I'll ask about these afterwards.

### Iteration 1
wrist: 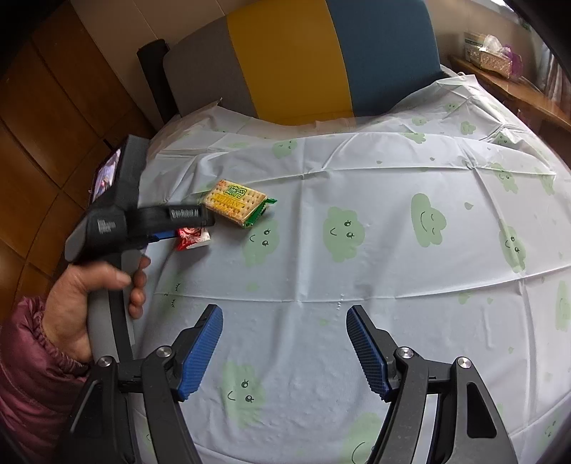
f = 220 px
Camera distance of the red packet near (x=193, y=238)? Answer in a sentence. The red packet near (x=193, y=238) has a depth from the camera of 0.255 m.
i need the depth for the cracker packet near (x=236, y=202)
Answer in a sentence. The estimated depth of the cracker packet near (x=236, y=202) from the camera is 0.264 m.
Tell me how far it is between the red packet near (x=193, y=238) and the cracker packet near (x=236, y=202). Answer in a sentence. The distance separating the red packet near (x=193, y=238) and the cracker packet near (x=236, y=202) is roughly 0.070 m.
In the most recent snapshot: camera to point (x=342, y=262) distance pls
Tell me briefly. Along the camera's viewing axis, point (x=342, y=262) is 0.208 m out.

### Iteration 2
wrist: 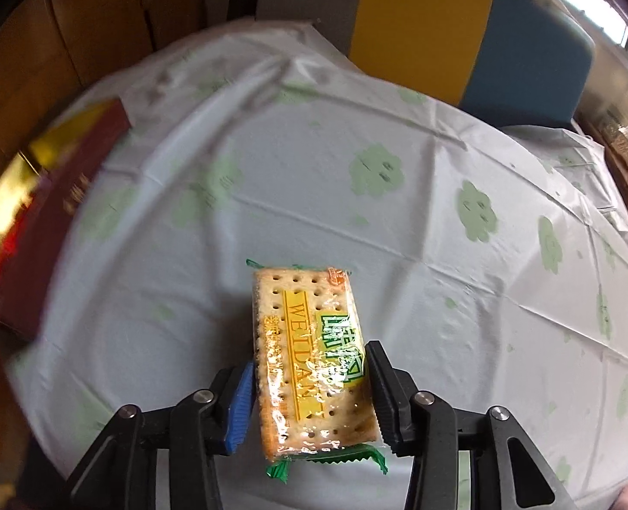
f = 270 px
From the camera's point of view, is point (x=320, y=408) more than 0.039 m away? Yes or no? yes
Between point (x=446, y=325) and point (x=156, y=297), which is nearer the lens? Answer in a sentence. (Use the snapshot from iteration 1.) Between point (x=156, y=297) and point (x=446, y=325), the one that comes first in depth is point (x=446, y=325).

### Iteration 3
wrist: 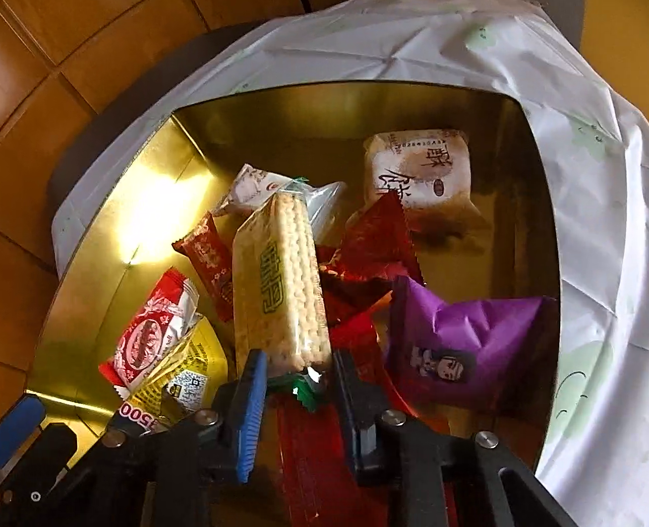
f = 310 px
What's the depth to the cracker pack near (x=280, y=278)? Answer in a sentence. The range from the camera to the cracker pack near (x=280, y=278) is 0.127 m.
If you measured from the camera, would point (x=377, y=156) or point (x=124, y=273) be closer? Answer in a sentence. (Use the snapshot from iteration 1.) Comparing point (x=377, y=156) with point (x=124, y=273), the nearer to the camera is point (x=124, y=273).
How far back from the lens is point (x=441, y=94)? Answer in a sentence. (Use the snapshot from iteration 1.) The estimated depth of point (x=441, y=94) from the camera is 0.416 m.
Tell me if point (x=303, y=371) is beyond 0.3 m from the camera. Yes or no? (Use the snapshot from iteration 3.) no
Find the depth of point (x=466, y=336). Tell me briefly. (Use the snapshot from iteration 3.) In camera coordinates, point (x=466, y=336) has a depth of 0.098 m.
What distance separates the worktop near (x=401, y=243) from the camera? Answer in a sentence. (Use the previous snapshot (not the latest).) The worktop near (x=401, y=243) has a depth from the camera of 0.175 m.
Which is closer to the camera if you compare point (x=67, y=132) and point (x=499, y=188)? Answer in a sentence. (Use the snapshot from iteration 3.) Looking at point (x=67, y=132) and point (x=499, y=188), what sits nearer the lens is point (x=499, y=188).
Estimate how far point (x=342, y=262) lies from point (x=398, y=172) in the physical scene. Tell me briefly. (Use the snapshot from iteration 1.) The Euclidean distance from point (x=398, y=172) to point (x=342, y=262) measures 0.146 m.
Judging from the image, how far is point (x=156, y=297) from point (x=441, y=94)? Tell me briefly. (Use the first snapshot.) distance from point (x=156, y=297) to point (x=441, y=94) is roughly 0.874 m
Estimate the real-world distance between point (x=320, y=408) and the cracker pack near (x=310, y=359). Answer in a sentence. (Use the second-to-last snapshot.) Between point (x=320, y=408) and the cracker pack near (x=310, y=359), the distance is 0.020 m.
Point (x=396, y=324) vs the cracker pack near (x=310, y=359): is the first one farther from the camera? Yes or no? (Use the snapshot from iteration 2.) yes
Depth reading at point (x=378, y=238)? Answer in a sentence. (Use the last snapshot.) The estimated depth of point (x=378, y=238) from the camera is 0.136 m.
